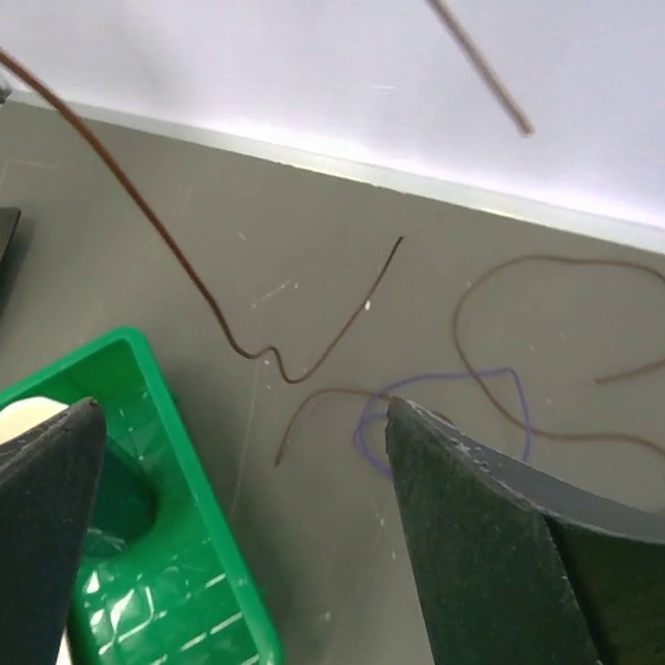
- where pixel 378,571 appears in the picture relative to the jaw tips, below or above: Below.
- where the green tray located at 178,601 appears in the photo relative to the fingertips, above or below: Below.
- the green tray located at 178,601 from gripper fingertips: 24.8cm.
